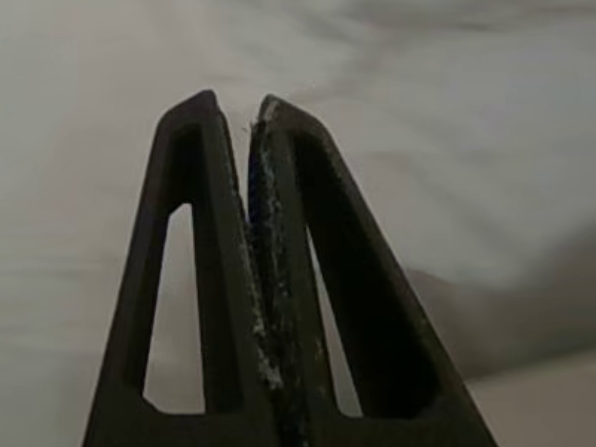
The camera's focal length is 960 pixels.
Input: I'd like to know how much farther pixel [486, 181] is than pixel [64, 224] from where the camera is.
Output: Close to 6.0 in.
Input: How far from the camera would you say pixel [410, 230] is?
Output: About 18.0 in from the camera.
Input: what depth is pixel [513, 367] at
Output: Close to 19.5 in.
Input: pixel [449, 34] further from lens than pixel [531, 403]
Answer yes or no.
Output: Yes.
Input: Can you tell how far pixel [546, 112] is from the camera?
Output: Pixel [546, 112] sits about 21.0 in away.
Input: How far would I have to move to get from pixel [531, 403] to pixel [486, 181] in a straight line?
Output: They're about 4.2 in apart.
